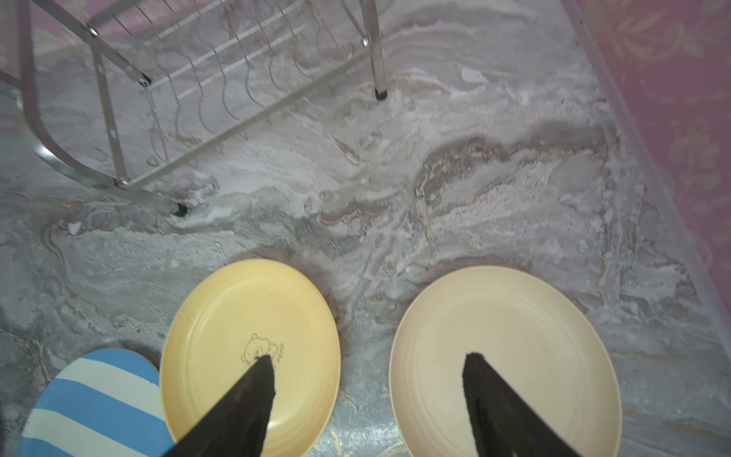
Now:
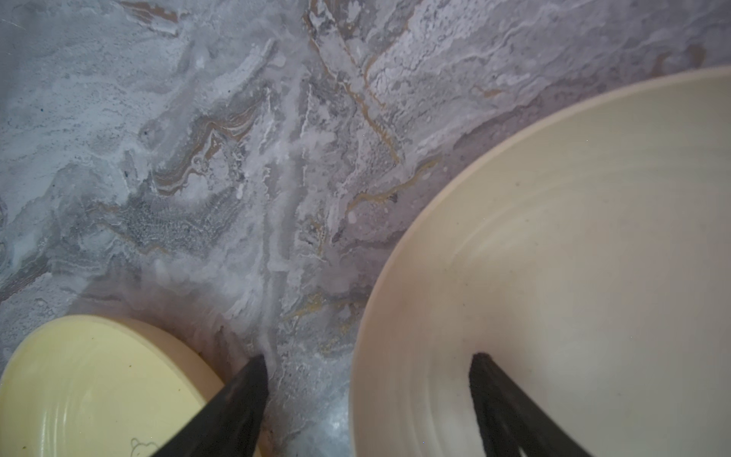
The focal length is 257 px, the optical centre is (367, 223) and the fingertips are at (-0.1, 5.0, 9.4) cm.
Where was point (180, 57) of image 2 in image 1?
[354, 174]
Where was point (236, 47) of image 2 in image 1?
[382, 184]
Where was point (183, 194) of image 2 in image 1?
[333, 228]
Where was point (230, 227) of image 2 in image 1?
[351, 251]
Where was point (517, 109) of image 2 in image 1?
[477, 257]
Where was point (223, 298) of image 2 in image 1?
[335, 280]
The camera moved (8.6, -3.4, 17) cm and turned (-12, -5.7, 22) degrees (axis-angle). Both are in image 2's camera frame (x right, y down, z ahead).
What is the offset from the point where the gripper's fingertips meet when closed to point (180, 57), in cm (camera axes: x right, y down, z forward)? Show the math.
Match in image 1: (354, 174)
Lens distortion: small
Corrected for the turn = (354, 174) rotated by (12, 5.7, -22) degrees = (350, 121)
Shift in x = 350 - 180 = 170 px
Pixels from centre = 350 - 367 = -17 px
Depth = (focal length · move right - pixels from centre · move ahead) / shift = (257 · 8.6 - (-17) · 17) / 170 = (2210.2 - (-289)) / 170 = 2499.2 / 170 = 14.7 cm
Right of the camera ≈ -10.7 cm
Down from the camera ≈ -8.9 cm
Offset = (right, down, depth) - fingertips = (-10.7, -8.9, 14.7) - (-0.1, 5.0, 9.4) = (-10.6, -13.9, 5.3) cm
Between the fingers? no
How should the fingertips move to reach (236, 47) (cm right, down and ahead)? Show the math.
Match in image 1: (382, 184)
Lens distortion: small
Corrected for the turn = (382, 184) rotated by (12, 5.7, -22) degrees = (381, 119)
Shift in x = 381 - 236 = 145 px
Pixels from centre = 381 - 367 = 14 px
Depth = (focal length · move right - pixels from centre · move ahead) / shift = (257 · 8.6 - 14 · 17) / 145 = (2210.2 - 238) / 145 = 1972.2 / 145 = 13.6 cm
Right of the camera ≈ -6.9 cm
Down from the camera ≈ -8.7 cm
Offset = (right, down, depth) - fingertips = (-6.9, -8.7, 13.6) - (-0.1, 5.0, 9.4) = (-6.8, -13.7, 4.2) cm
Between the fingers? no
